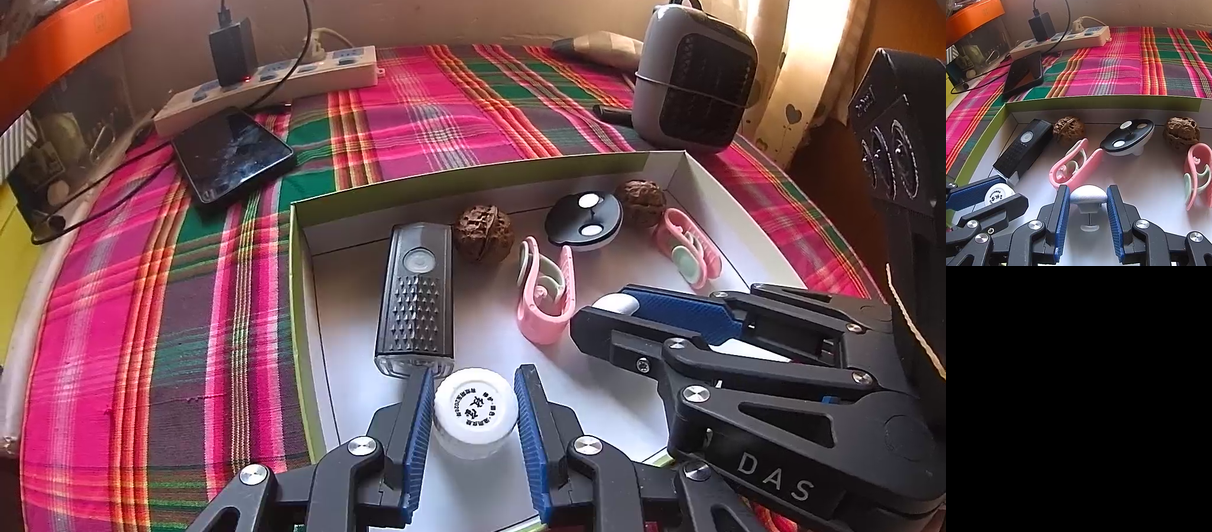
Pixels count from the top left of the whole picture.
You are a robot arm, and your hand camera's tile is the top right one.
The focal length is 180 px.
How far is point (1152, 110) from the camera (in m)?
0.150
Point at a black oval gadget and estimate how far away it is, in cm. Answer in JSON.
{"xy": [1129, 138], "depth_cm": 13.4}
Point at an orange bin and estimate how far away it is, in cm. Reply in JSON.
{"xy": [968, 17], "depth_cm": 31.0}
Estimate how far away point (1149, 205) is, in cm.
11.9
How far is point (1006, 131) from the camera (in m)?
0.197
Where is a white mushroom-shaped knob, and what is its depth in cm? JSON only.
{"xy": [1087, 194], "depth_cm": 11.2}
